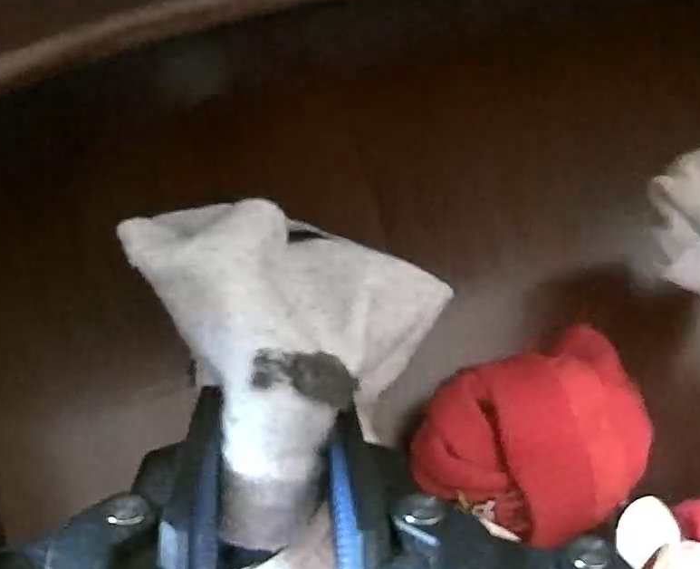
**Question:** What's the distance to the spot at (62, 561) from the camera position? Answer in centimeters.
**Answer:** Estimated at 6.0 cm.

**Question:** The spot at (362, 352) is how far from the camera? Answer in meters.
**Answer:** About 0.108 m from the camera.

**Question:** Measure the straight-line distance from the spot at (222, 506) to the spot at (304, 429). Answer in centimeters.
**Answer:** Close to 2.1 cm.

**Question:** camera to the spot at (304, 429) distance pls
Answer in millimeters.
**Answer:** Looks like 97 mm.

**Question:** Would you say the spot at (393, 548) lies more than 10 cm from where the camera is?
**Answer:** nope

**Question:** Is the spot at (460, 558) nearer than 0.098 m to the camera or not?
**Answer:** yep

